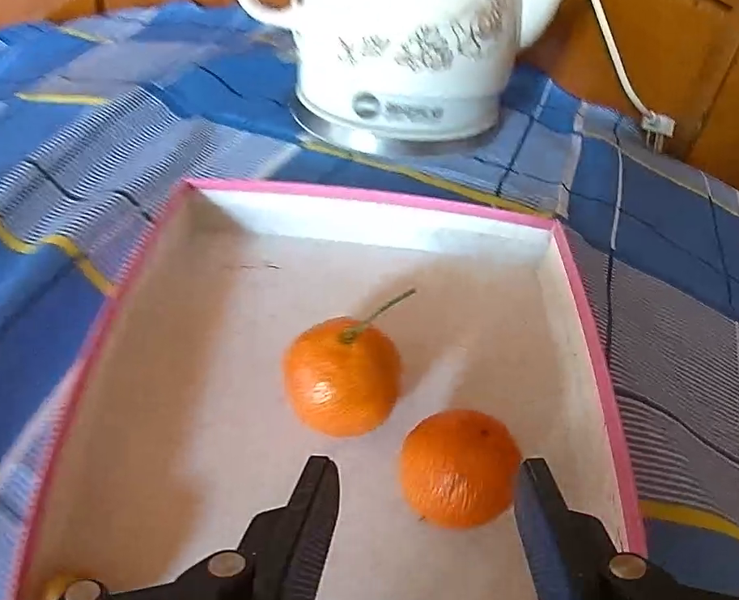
The glazed white kettle located at (405, 27) is at a depth of 25cm.
The z-distance from the camera to point (255, 431) is 17cm.
Weighing the orange located at (459, 468) against point (135, 119) for camera distance, the nearer is the orange located at (459, 468).
The camera is separated from point (719, 561) by 14cm.
In the real scene, the orange located at (459, 468) and point (255, 431) are separated by 8cm, point to point.
The estimated depth of the pink-rimmed tray located at (584, 329) from the camera is 19cm.
The depth of the stemmed mandarin located at (341, 376) is 16cm.
Point (651, 92) lies at roughly 39cm from the camera.
